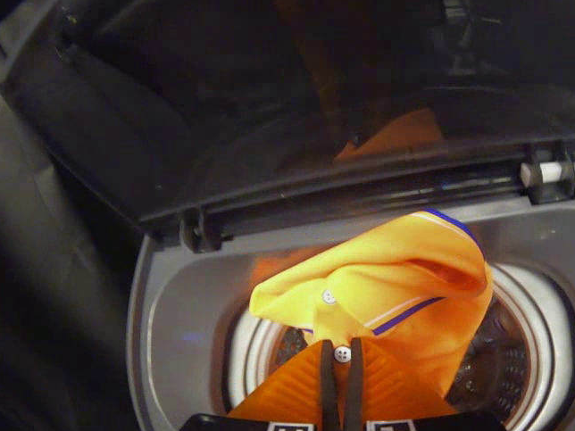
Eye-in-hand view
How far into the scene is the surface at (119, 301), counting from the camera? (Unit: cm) 55.3
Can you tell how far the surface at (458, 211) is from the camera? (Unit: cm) 13.3
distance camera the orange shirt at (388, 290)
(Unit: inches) 5.8
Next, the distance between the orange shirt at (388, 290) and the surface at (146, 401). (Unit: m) 0.215
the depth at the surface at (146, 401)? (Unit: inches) 6.3
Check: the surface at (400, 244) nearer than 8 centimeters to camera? No
